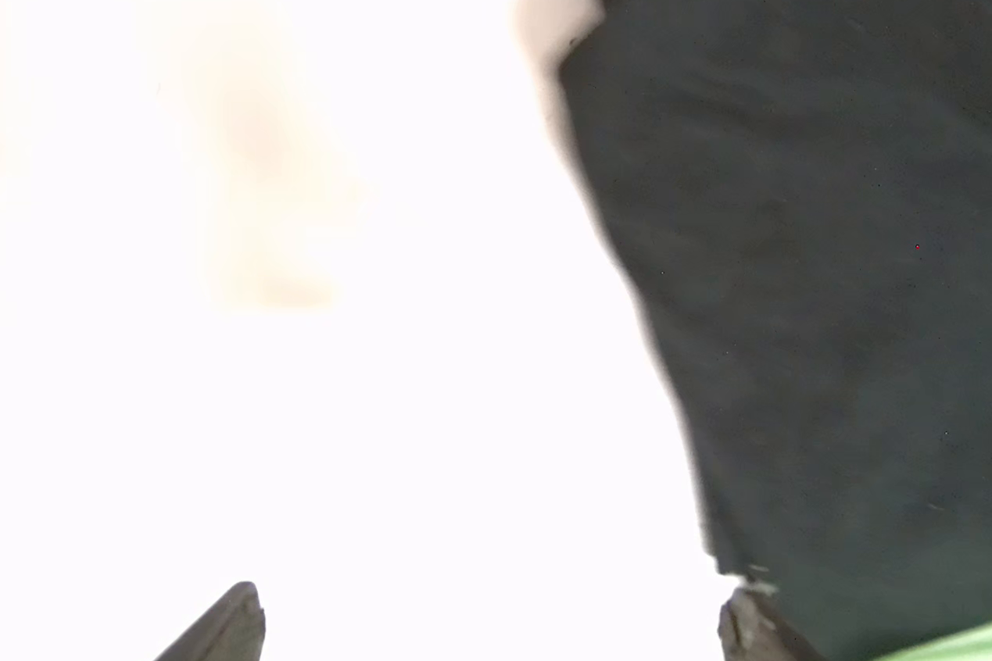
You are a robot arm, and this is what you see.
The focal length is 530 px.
(1) On which side, left or right, of the fingers is the black t-shirt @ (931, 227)? Tell me briefly.
Solution: Should be right.
(2) If we only count the gripper's forward direction, how far is the black t-shirt from the fingertips (cm)? Tell me briefly.
Solution: About 8.4 centimeters along the axis.
